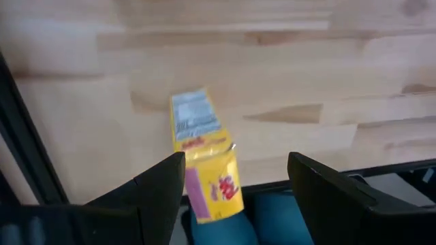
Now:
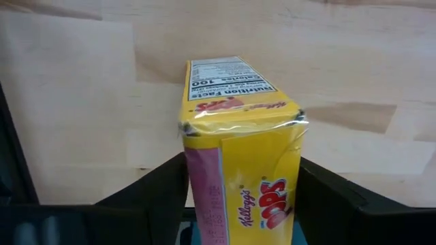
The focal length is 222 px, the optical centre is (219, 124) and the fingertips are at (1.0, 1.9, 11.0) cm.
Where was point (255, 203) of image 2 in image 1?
[217, 188]
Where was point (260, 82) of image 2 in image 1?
[214, 122]
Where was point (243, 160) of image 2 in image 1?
[206, 171]
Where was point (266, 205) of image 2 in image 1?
[223, 189]
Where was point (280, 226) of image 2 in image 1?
[233, 197]
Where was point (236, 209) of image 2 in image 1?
[209, 193]
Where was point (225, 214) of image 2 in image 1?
[203, 199]
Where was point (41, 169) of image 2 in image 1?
[70, 181]
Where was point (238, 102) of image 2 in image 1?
[202, 141]
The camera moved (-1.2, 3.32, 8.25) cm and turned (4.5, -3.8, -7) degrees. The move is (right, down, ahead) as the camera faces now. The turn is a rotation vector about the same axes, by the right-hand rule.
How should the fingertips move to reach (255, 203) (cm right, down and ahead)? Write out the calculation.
Same point in image 1: (217, 188)
Lens distortion: small
Without the rotation = (217, 188) rotated by (-4.5, 3.8, 7) degrees = (223, 208)
Shift in x = 223 - 255 = -32 px
Pixels from centre = 223 - 219 = 4 px
Depth = (focal length · move right - pixels from centre · move ahead) / shift = (222 · (-1.2) - 4 · 8.25) / (-32) = (-266.4 - 33) / (-32) = -299.4 / (-32) = 9.4 cm
Right of the camera = (x - centre x) · depth / focal length = (255 - 219) · 9.4 / 222 = 1.5 cm
Down from the camera = (y - centre y) · depth / focal length = (203 - 124) · 9.4 / 222 = 3.3 cm
From the fingertips = (right, down, depth) - fingertips = (1.5, 3.3, 9.4) - (1.0, 1.9, 11.0) = (0.5, 1.4, -1.6) cm
Between the fingers? yes
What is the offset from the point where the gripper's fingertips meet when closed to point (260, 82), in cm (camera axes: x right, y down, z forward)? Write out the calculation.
Same point in image 1: (214, 122)
Lens distortion: small
Without the rotation = (214, 122) rotated by (-4.5, 3.8, 7) degrees = (228, 140)
Shift in y = 140 - 82 = 58 px
Pixels from centre = 140 - 124 = 16 px
Depth = (focal length · move down - pixels from centre · move ahead) / shift = (222 · 3.32 - 16 · 8.25) / 58 = (737.04 - 132) / 58 = 605.04 / 58 = 10.4 cm
Right of the camera = (x - centre x) · depth / focal length = (260 - 219) · 10.4 / 222 = 1.9 cm
Down from the camera = (y - centre y) · depth / focal length = (82 - 124) · 10.4 / 222 = -2.0 cm
From the fingertips = (right, down, depth) - fingertips = (1.9, -2.0, 10.4) - (1.0, 1.9, 11.0) = (0.9, -3.9, -0.6) cm
Between the fingers? no
